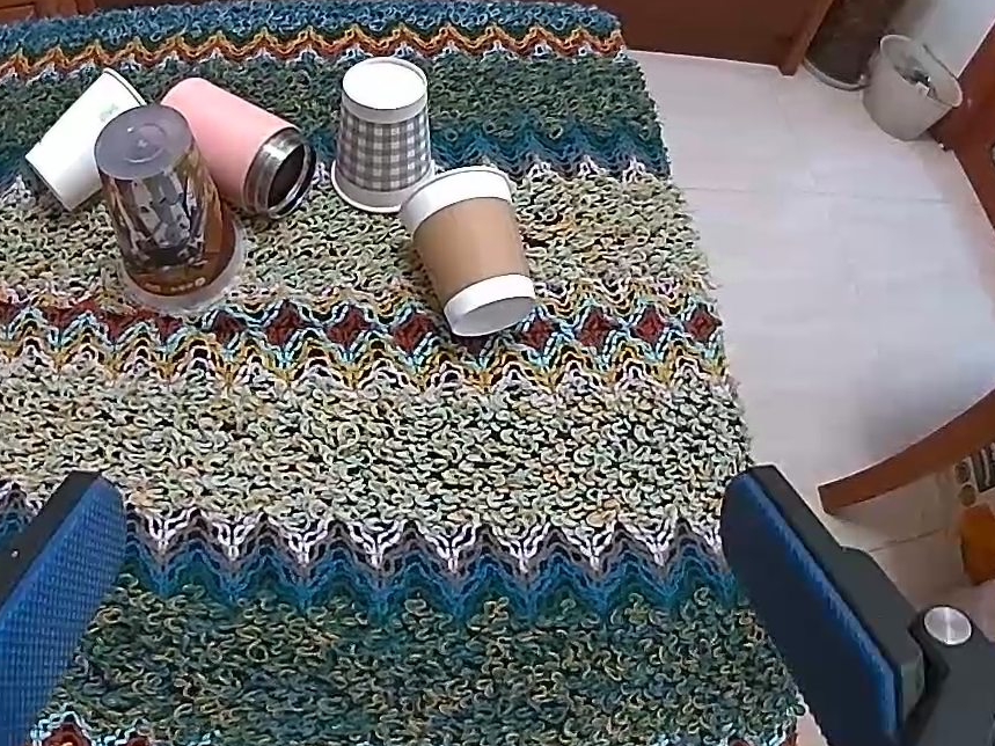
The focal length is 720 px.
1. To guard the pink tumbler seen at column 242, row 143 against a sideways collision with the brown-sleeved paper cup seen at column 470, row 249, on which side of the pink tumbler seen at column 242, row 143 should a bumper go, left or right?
right
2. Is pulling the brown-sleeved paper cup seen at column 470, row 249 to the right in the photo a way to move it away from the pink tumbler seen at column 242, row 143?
yes
